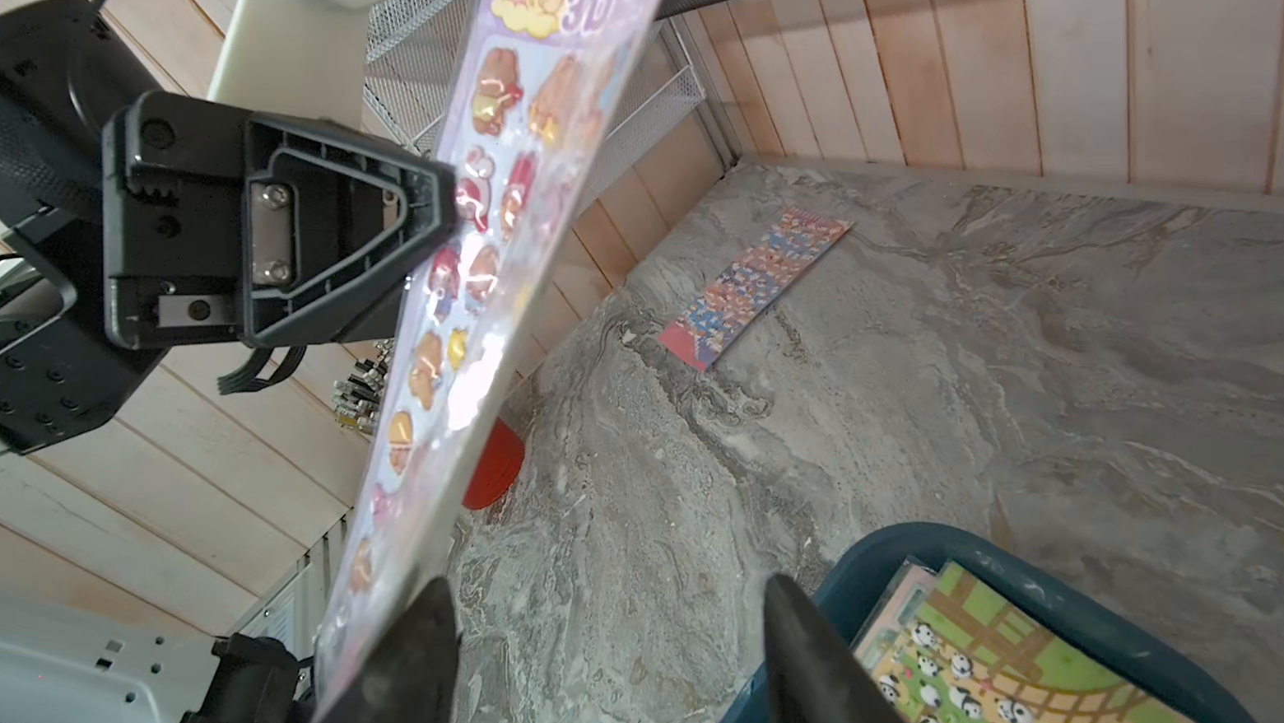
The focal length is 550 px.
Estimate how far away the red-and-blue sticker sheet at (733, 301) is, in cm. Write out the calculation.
Real size ≈ 22.1 cm
Edge pixels: (677, 356), (821, 216)
Apparent size = sqrt((821 - 677)^2 + (356 - 216)^2) = 201 px
Distance from the camera = focal length * real size / apparent size = 550 * 22.1 / 201 = 60.5 cm
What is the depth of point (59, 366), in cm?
21.9
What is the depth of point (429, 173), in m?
0.140
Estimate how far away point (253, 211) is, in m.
0.159
